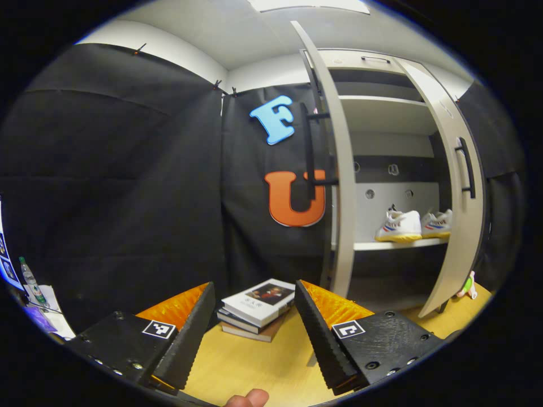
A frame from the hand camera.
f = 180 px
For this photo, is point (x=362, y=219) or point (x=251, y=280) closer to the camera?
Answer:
Point (x=362, y=219)
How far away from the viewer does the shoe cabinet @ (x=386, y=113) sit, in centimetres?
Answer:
40.8 centimetres
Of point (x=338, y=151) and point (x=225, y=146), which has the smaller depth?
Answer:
Point (x=338, y=151)
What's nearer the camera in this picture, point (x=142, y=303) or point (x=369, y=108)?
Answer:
Point (x=369, y=108)
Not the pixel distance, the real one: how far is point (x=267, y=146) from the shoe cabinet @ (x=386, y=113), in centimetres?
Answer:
58.5 centimetres
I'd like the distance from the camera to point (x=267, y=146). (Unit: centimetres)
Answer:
85.5 centimetres
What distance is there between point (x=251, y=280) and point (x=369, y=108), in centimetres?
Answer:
99.3 centimetres
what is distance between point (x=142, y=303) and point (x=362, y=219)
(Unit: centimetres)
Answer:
95.4 centimetres
